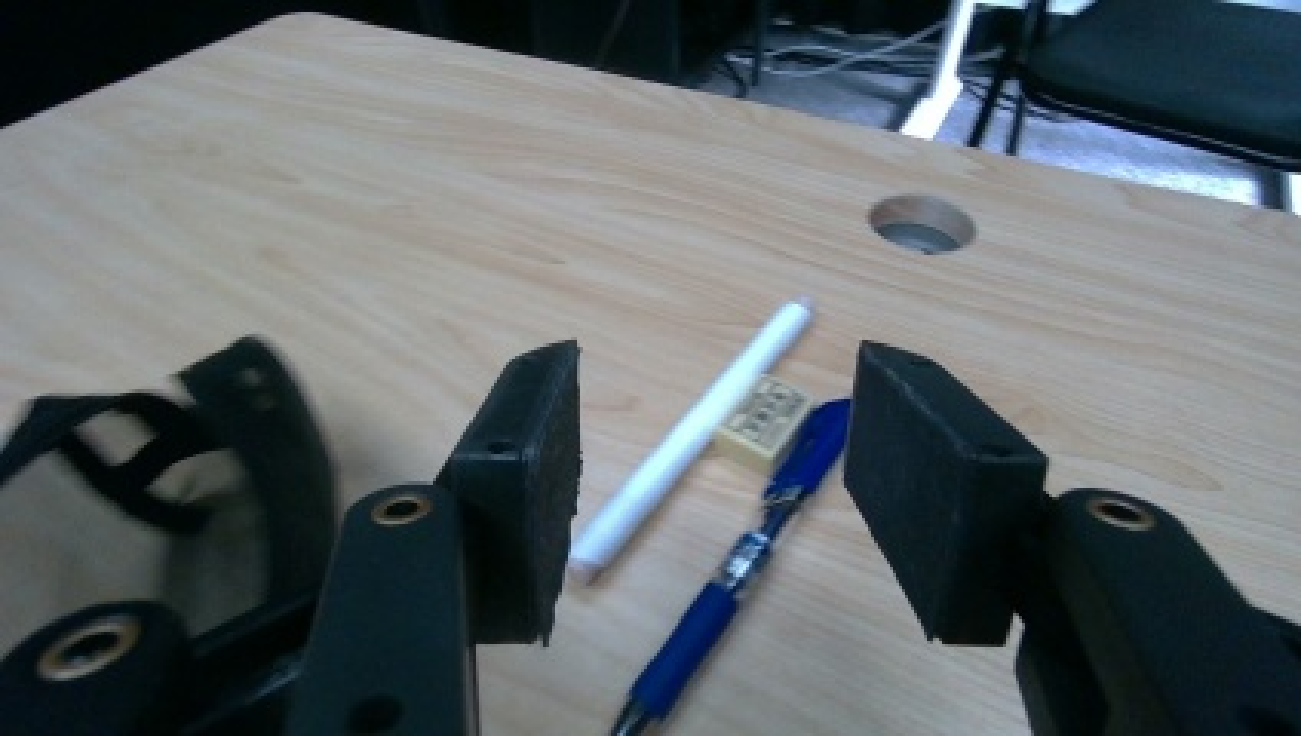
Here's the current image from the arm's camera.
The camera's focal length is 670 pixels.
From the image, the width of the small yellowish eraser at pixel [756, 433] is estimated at 2.1 cm.
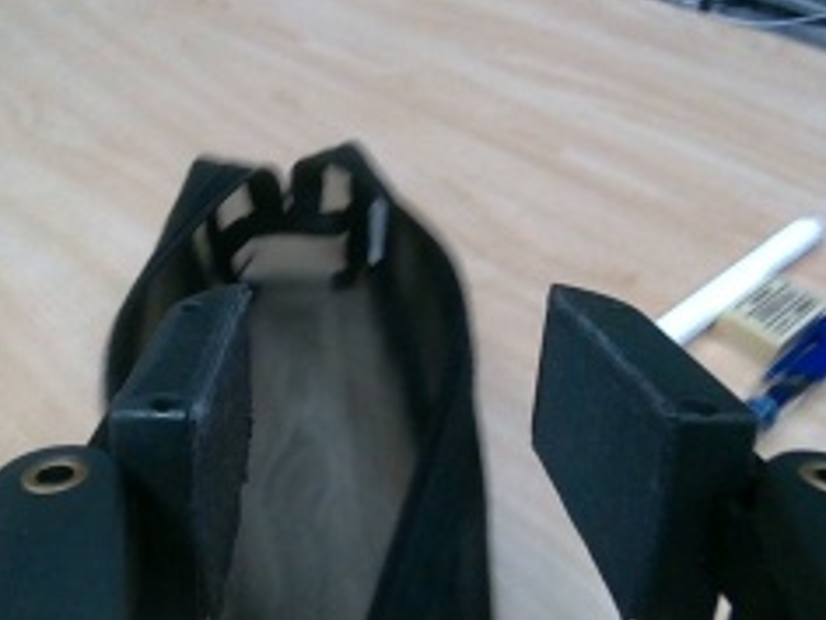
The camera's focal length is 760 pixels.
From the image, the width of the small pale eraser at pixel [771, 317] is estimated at 2.0 cm.
